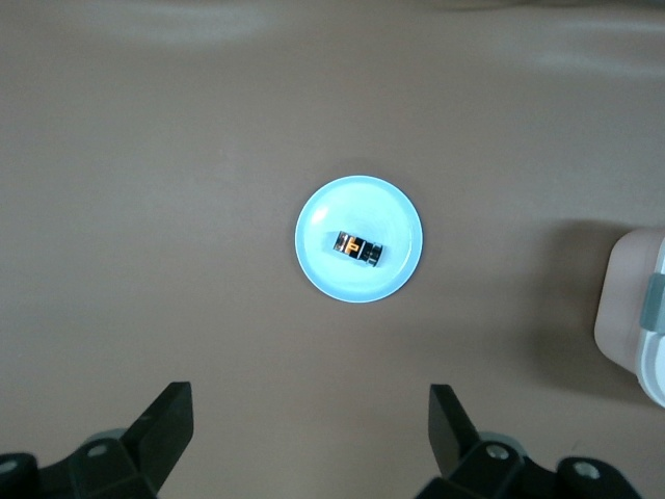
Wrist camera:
Along the camera's viewing axis, the blue plate is 60 cm out.
